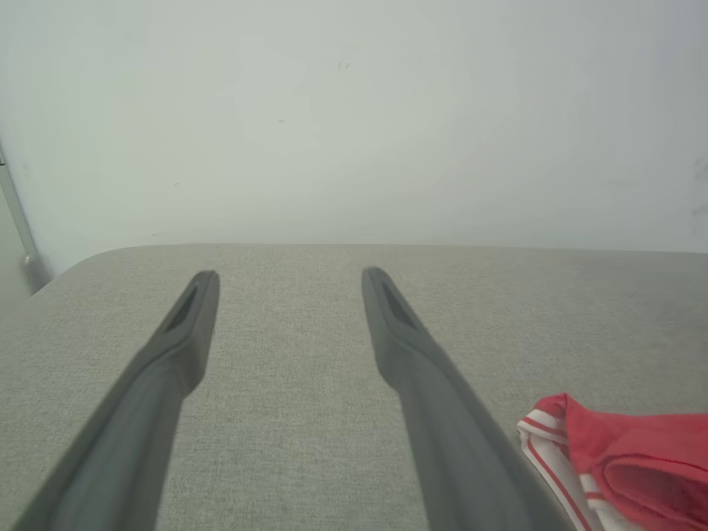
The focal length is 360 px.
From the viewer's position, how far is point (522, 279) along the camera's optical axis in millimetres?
469

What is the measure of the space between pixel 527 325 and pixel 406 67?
1.538 feet

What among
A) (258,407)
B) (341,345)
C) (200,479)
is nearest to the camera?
(200,479)

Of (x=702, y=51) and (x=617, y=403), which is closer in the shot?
(x=617, y=403)

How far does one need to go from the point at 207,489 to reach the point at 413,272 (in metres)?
0.328

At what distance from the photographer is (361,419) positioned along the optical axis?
268mm

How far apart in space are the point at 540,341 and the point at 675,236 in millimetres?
699

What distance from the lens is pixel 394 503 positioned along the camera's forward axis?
22.3cm

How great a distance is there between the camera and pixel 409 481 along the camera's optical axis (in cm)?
23.6

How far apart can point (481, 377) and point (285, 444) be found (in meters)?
0.168

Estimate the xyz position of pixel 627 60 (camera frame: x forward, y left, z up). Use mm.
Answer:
(649, -470, 353)

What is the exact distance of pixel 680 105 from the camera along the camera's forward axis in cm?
69.4

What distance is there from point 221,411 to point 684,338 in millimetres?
434

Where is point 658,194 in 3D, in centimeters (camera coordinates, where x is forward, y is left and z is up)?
(77.5, -60.6, 14.3)

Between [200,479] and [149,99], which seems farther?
[149,99]

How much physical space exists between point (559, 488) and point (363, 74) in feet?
2.002

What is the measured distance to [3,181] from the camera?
609 mm

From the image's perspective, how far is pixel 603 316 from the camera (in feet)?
1.329

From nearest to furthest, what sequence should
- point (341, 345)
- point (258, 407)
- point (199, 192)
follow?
point (258, 407), point (341, 345), point (199, 192)

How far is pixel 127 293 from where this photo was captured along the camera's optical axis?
0.389 metres

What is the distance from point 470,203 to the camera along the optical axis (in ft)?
2.440

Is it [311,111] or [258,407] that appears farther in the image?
[311,111]

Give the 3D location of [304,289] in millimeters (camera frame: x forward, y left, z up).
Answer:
(412, 57, -27)
